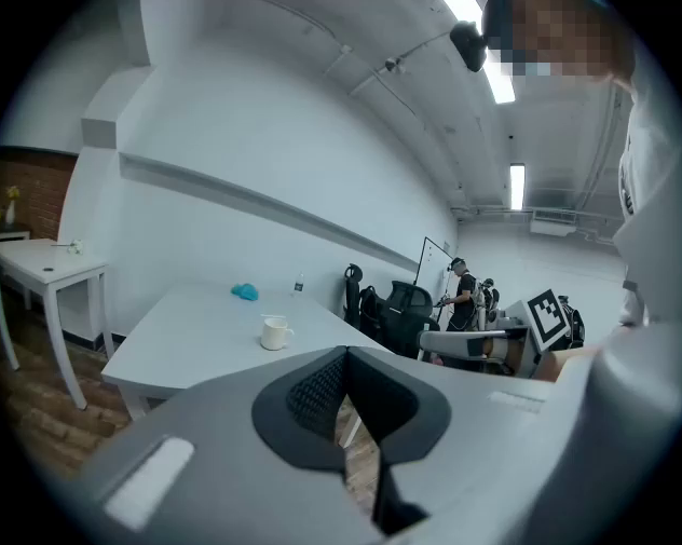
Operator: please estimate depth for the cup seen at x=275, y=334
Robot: It's roughly 0.52 meters from the lens.
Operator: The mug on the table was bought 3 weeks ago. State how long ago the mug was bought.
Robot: The mug was bought 3 weeks ago.
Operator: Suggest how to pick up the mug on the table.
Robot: Grip it by its handle, keeping it upright.
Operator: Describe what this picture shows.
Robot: A wide-angle view past a dark gripper shows a white table with a mug, a crumpled blue item and a bottle on it, in a white-walled room with several people.
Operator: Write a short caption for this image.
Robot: A gripper faces a mug on a white table in a busy workspace.
